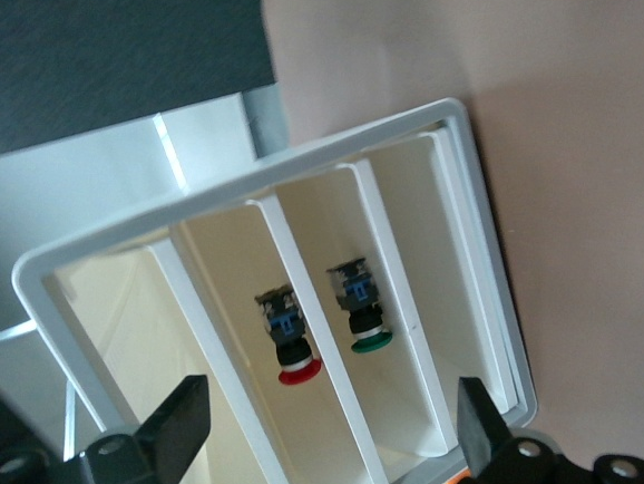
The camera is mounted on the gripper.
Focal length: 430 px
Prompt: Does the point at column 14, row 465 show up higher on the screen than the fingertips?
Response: No.

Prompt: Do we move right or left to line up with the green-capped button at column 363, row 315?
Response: Right.

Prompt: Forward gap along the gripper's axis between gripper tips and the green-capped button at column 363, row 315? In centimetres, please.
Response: About 20.9 cm.

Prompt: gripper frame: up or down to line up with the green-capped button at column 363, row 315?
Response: Down.

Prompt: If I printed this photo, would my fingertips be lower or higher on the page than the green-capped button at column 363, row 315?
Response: Lower.

